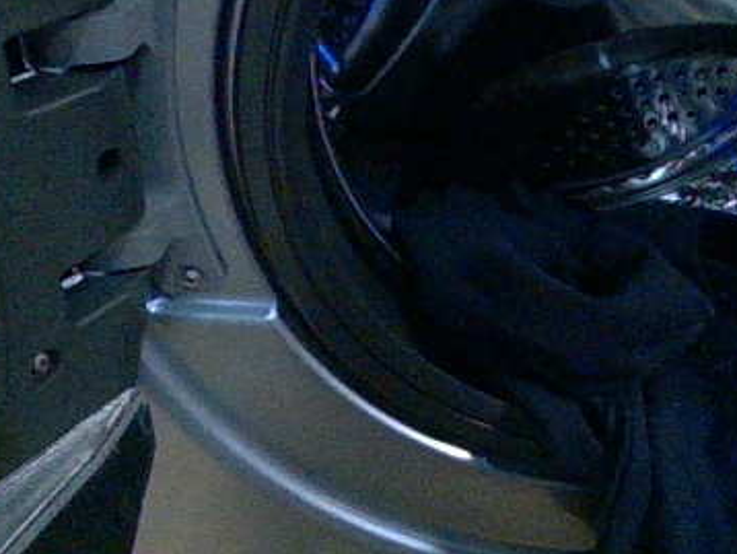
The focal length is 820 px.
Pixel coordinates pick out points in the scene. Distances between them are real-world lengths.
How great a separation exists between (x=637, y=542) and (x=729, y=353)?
0.103 meters

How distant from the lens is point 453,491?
42.7 cm

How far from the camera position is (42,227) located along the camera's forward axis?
10.25 inches

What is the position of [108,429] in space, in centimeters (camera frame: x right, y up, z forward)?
(-2.8, -1.6, 8.8)

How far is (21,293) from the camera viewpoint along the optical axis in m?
0.258

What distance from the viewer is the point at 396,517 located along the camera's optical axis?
0.441 meters

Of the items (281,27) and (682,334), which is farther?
(682,334)

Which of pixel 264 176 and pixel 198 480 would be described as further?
pixel 198 480

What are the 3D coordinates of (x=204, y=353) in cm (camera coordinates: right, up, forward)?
(-7.5, -3.5, 38.1)

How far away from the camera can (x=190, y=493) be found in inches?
17.03

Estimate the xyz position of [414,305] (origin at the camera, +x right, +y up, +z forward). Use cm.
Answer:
(2.4, -1.5, 41.9)

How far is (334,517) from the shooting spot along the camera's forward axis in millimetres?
433

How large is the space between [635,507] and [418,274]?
0.504 ft

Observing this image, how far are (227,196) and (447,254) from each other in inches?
5.18

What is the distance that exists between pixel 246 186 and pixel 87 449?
25.6 cm

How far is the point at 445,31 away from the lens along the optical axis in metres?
0.692

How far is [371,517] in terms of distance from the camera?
0.439 meters

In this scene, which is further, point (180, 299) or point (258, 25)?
point (180, 299)

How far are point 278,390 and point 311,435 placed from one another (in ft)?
0.110

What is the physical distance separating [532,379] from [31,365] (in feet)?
0.773

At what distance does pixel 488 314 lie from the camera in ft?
1.321
